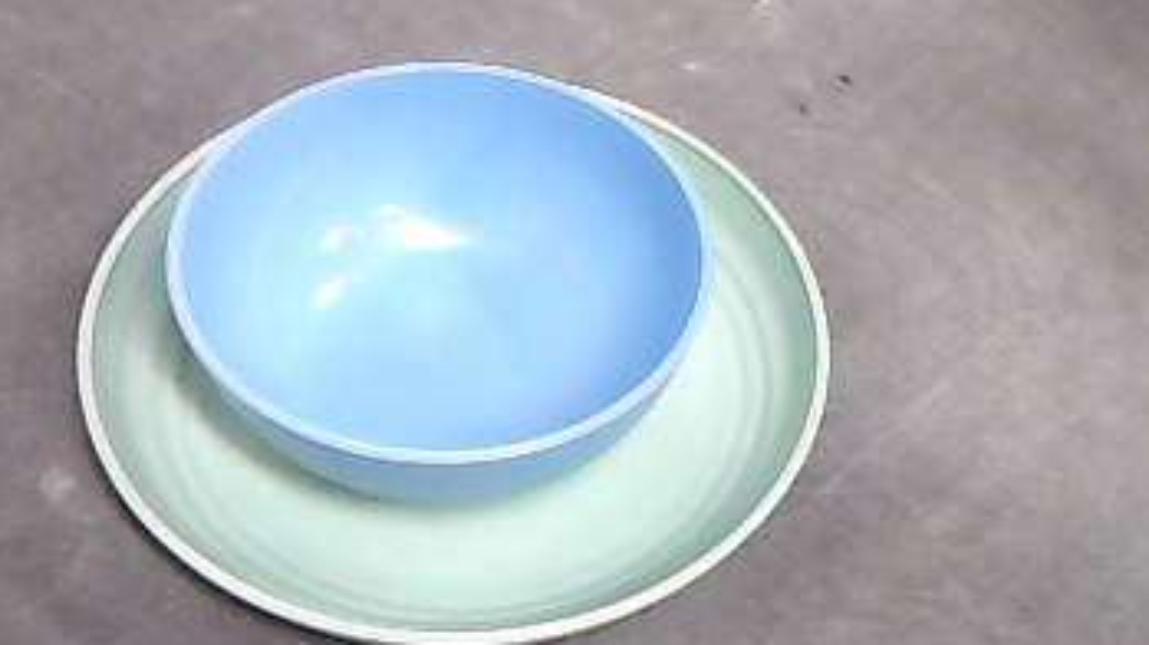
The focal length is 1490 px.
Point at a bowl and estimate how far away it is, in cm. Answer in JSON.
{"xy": [436, 268], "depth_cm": 44.2}
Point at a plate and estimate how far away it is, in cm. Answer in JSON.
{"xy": [709, 465], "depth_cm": 41.7}
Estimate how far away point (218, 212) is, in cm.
39.1
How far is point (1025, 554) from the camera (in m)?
0.43
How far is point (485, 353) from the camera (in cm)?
43.7
